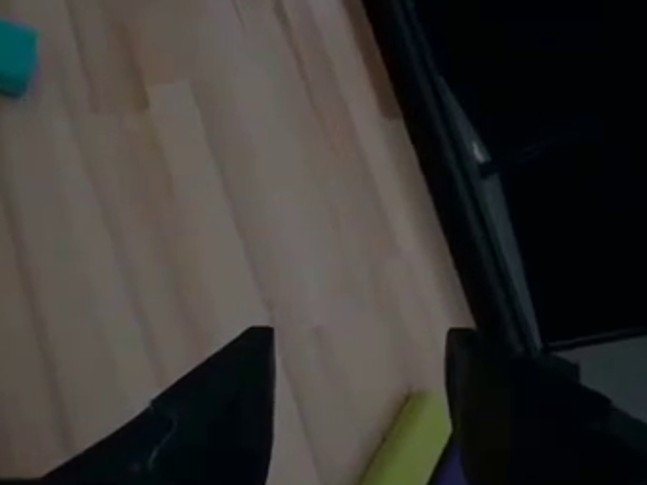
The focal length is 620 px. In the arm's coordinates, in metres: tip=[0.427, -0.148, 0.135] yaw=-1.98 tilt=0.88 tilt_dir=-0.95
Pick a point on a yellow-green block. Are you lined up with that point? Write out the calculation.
Yellow-green block: pixel (389, 472)
Going straight down, the gripper lands at: (119, 418)
Offset right in the picture ≈ 0.117 m
Offset up in the picture ≈ -0.017 m
Picture right, in the arm's axes = (cos(yaw), sin(yaw)) = (cos(-1.98), sin(-1.98)) = (-0.398, -0.917)
Picture up, in the arm's axes = (-sin(yaw), cos(yaw)) = (0.917, -0.398)
Move = offset right × picture right + offset up × picture up = 0.117 × (-0.398, -0.917) + (-0.017) × (0.917, -0.398) = (-0.062, -0.101) m
New position = tip + move = (0.427, -0.148) + (-0.062, -0.101) = (0.365, -0.249) m
Distance to move = √((-0.062)² + (-0.101)²) = 0.119 m
Lined up (within 0.02 m)? 0.119 ≥ 0.02, so no
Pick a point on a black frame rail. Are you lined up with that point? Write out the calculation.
Black frame rail: pixel (421, 130)
Going straight down, the gripper lands at: (119, 418)
Offset right in the picture ≈ 0.153 m
Offset up in the picture ≈ 0.169 m
Picture right, in the arm's axes = (cos(yaw), sin(yaw)) = (cos(-1.98), sin(-1.98)) = (-0.398, -0.917)
Picture up, in the arm's axes = (-sin(yaw), cos(yaw)) = (0.917, -0.398)
Move = offset right × picture right + offset up × picture up = 0.153 × (-0.398, -0.917) + 0.169 × (0.917, -0.398) = (0.094, -0.208) m
New position = tip + move = (0.427, -0.148) + (0.094, -0.208) = (0.521, -0.356) m
Distance to move = √(0.094² + (-0.208)²) = 0.228 m
Lined up (within 0.02 m)? 0.228 ≥ 0.02, so no
